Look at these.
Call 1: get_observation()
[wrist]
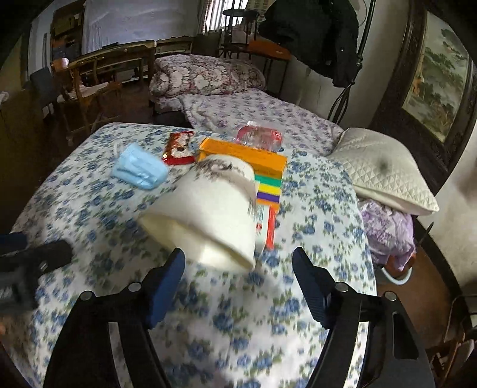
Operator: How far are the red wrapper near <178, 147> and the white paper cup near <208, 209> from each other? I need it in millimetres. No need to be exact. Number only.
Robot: 142
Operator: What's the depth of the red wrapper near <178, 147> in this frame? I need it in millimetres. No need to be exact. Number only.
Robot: 221
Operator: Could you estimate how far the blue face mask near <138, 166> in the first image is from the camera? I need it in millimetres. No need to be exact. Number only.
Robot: 179
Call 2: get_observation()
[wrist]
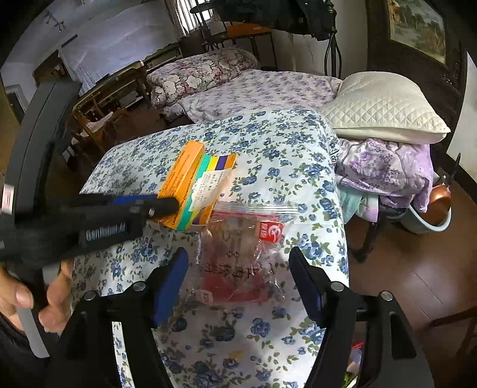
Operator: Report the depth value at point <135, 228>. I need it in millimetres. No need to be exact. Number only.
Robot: 96
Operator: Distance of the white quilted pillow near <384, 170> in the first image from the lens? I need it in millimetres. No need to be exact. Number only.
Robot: 372
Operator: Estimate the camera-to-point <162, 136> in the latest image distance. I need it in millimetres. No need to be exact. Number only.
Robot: 328
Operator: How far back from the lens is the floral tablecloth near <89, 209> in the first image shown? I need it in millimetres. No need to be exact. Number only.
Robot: 161
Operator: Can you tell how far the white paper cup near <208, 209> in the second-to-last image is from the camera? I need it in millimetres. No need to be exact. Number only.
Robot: 115
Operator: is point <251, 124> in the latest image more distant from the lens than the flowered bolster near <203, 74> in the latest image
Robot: No
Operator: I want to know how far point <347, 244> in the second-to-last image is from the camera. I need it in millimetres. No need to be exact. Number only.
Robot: 181
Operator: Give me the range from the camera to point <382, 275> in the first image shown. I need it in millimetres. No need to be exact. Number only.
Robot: 571
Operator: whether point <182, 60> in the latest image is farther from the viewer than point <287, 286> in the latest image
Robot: Yes
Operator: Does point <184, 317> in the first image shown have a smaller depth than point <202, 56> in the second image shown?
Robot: Yes
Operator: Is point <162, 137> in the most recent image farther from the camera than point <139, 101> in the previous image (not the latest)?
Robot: No
